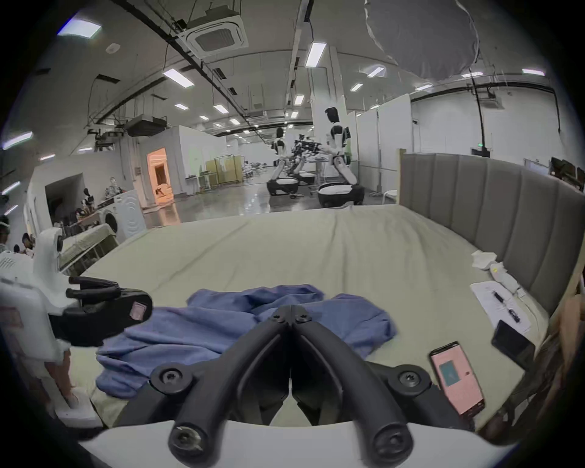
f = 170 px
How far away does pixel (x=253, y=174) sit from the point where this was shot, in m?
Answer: I'd estimate 7.28m.
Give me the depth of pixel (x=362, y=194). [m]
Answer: The camera is 2.41m from pixel (x=362, y=194).
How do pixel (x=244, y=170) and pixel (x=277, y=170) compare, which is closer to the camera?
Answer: It's pixel (x=277, y=170).
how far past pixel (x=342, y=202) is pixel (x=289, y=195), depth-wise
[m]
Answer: By about 1.21m.
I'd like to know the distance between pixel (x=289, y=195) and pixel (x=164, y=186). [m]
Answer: Best guess: 6.28m.
